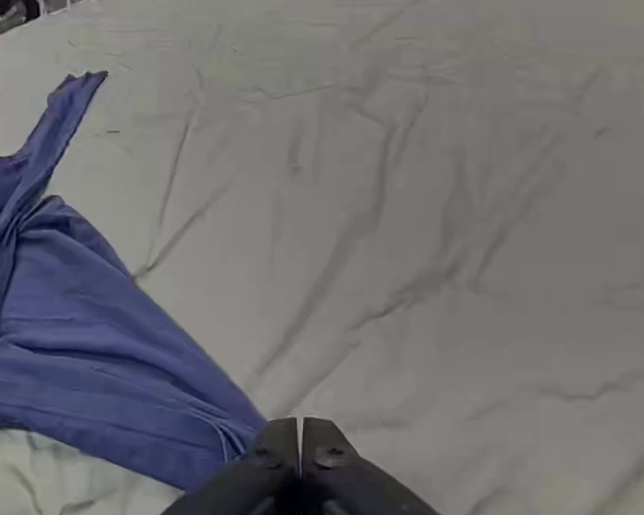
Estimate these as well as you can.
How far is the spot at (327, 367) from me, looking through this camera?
10.1 in.
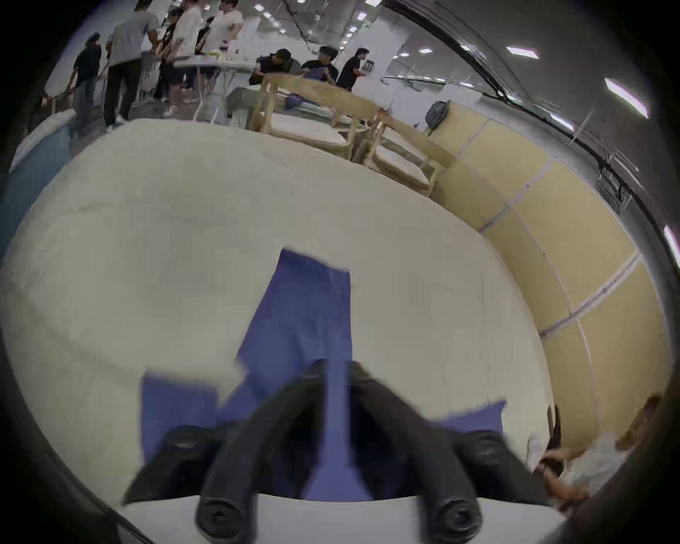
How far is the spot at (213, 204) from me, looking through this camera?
11.1 in.
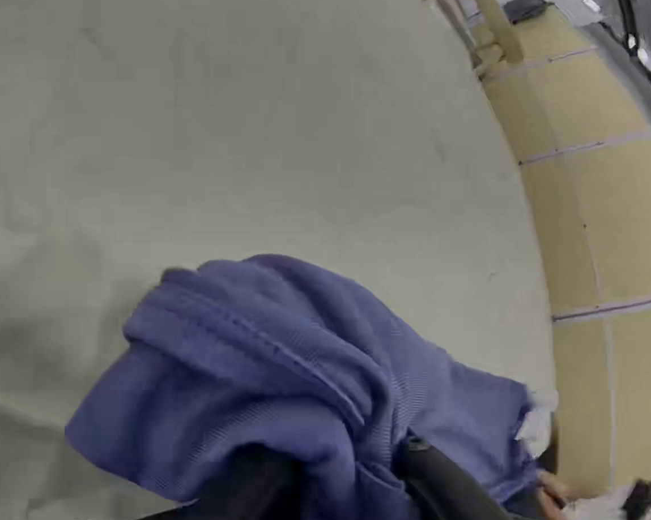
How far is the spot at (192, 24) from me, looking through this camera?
5.6 in.
